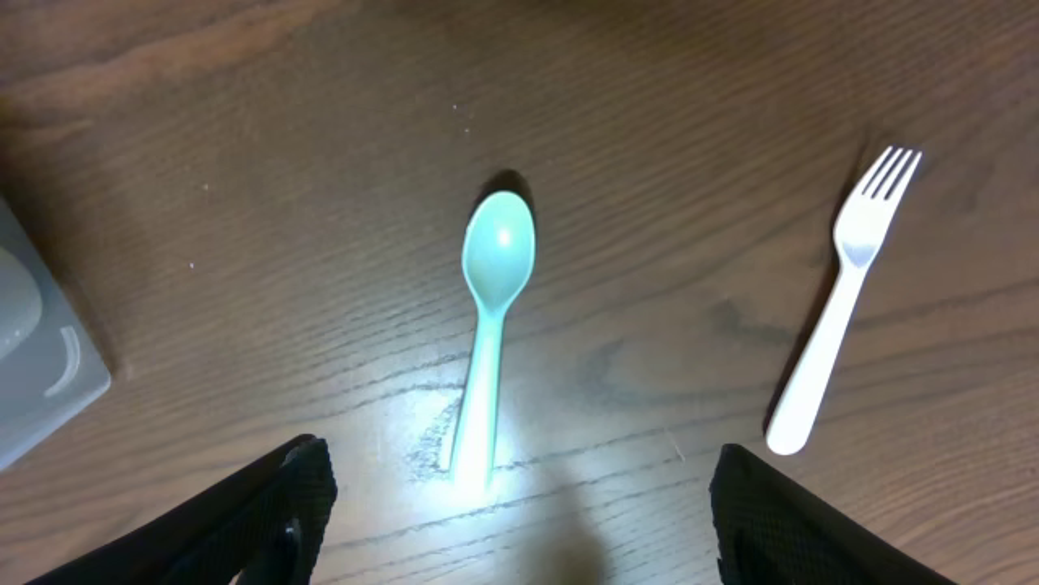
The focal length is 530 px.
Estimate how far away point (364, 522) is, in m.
0.29
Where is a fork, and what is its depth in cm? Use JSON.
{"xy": [836, 317], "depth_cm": 25.6}
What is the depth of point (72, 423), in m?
0.26
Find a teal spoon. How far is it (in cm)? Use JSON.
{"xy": [489, 327], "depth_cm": 24.9}
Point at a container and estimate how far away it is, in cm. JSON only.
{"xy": [41, 348], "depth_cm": 25.0}
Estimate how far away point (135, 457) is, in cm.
27.1
